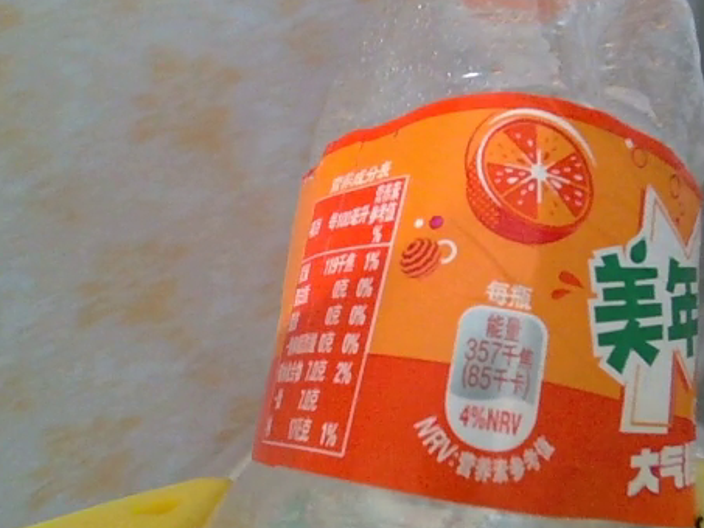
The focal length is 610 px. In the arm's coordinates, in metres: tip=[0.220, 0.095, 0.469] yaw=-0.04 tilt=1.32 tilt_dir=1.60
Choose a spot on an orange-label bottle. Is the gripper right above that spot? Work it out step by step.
Orange-label bottle: at (496, 312)
Where the gripper would land: (425, 493)
Offset right in the image ~ 0.019 m
Offset up in the image ~ 0.000 m
Image right, in the arm's axes = (cos(yaw), sin(yaw)) = (cos(-0.04), sin(-0.04)) = (0.999, -0.040)
Image up, in the arm's axes = (-sin(yaw), cos(yaw)) = (0.040, 0.999)
Move = offset right * image right + offset up * image up = 0.019 * (0.999, -0.040) + 0.000 * (0.040, 0.999) = (0.019, -0.001) m
Target = tip + move = (0.220, 0.095) + (0.019, -0.001) = (0.239, 0.094) m
Length of the move = sqrt(0.019**2 + (-0.001)**2) = 0.019 m
Lined up (within 0.02 m)? 0.019 < 0.02, so yes
